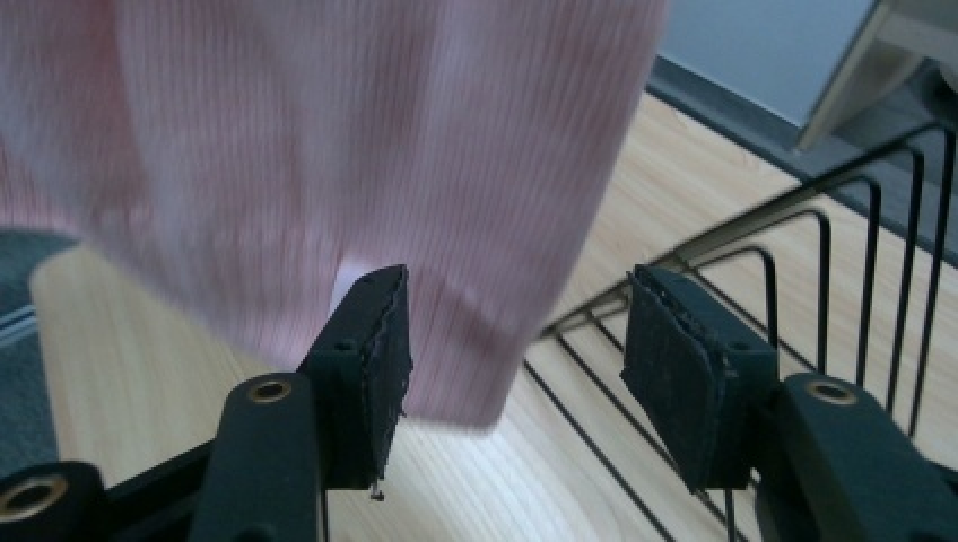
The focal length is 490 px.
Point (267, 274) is 184 mm above the work surface.
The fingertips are 217 mm off the work surface.
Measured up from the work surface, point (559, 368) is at 0 mm.
